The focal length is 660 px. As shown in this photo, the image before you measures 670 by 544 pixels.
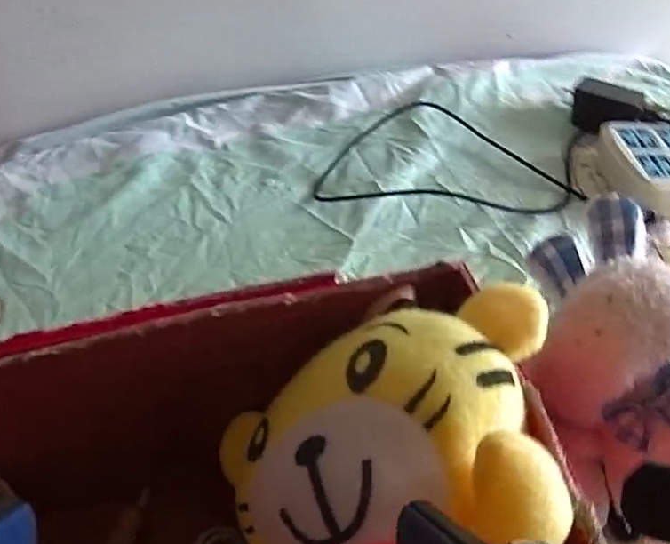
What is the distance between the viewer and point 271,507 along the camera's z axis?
0.723ft

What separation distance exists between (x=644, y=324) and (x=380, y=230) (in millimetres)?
271

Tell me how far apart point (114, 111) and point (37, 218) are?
164 millimetres

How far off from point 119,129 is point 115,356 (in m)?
0.411

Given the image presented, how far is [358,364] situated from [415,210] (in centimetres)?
29.8

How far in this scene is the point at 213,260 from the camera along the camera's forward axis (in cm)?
47.4

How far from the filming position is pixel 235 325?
25.9 cm

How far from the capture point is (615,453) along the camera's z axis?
259 millimetres

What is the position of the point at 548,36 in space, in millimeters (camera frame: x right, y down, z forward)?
(247, -267, 690)

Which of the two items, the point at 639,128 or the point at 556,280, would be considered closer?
the point at 556,280

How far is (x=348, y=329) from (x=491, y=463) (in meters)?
0.106

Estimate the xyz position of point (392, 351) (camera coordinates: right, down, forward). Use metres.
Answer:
(0.020, 0.027, 0.224)

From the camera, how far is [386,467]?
0.201 metres

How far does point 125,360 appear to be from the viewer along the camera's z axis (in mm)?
255

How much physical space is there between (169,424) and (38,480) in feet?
0.261

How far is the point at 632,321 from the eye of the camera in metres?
0.244

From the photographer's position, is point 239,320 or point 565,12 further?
point 565,12

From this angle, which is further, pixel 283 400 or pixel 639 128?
pixel 639 128

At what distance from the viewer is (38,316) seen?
1.432 feet

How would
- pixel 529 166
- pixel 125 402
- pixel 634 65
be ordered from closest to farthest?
pixel 125 402, pixel 529 166, pixel 634 65

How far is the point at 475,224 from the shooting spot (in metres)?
0.498

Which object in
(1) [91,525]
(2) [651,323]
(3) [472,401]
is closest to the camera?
(3) [472,401]

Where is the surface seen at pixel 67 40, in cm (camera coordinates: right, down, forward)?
(-24.8, -23.0, 57.5)
